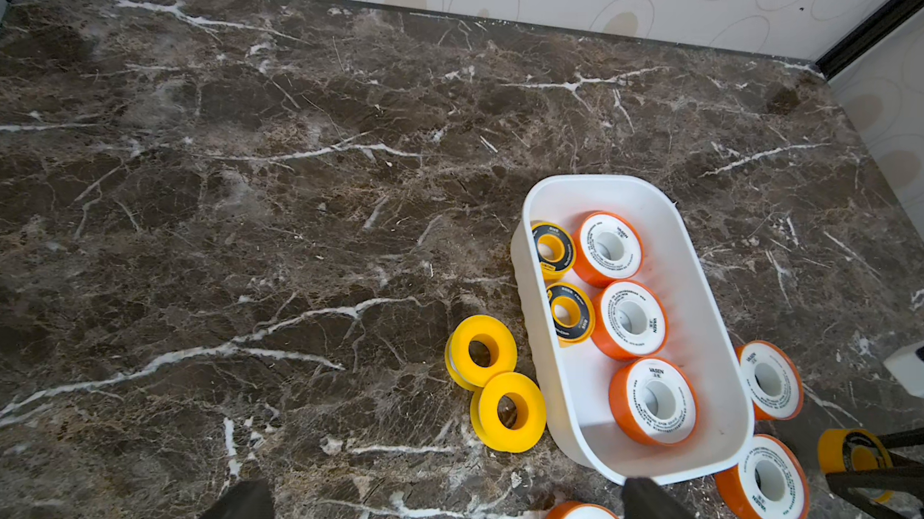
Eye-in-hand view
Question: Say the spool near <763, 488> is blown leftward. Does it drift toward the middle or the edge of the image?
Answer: the middle

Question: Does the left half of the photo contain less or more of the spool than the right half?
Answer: less

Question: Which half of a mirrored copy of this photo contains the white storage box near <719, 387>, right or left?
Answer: left

